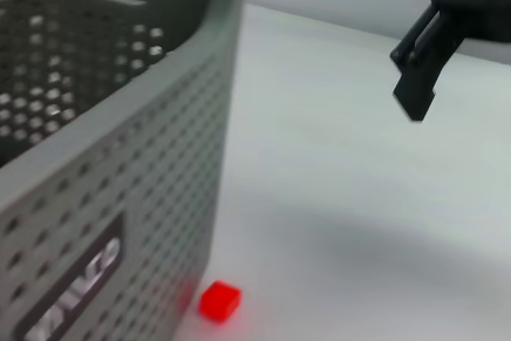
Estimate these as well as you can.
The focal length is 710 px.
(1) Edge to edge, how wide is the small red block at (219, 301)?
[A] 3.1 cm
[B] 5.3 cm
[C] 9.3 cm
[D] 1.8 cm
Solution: [D]
